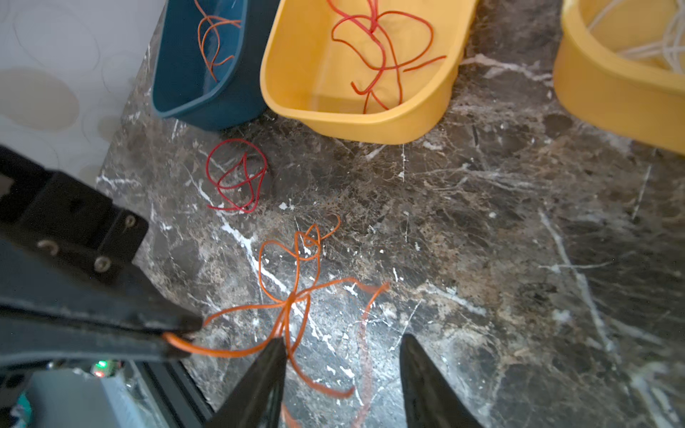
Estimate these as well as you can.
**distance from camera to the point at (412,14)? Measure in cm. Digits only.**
22.2

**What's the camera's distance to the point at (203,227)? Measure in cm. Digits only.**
31.5

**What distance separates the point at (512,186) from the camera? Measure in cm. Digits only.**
16.9

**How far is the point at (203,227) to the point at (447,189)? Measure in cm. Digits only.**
29.7

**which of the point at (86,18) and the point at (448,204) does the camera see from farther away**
point at (86,18)

